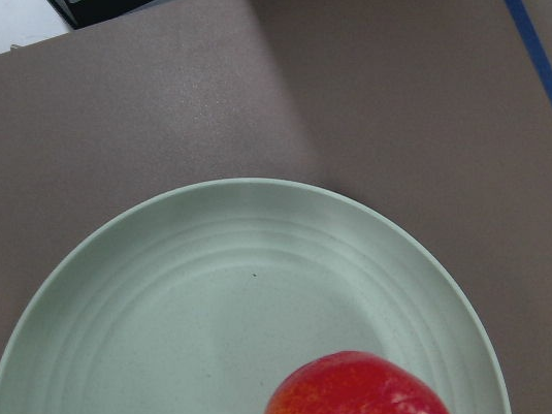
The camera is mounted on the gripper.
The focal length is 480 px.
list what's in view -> pale green plate, shiny red object, dark object at top left, blue strip
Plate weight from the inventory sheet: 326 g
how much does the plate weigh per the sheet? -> 326 g
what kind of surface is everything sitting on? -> plain brownish-grey surface
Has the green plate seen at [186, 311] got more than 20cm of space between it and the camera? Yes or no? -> Yes
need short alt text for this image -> Round red item on a pale plate
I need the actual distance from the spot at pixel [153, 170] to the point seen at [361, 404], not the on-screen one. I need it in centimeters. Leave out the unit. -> 15.9
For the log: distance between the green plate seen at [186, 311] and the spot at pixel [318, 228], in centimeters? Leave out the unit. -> 7.9
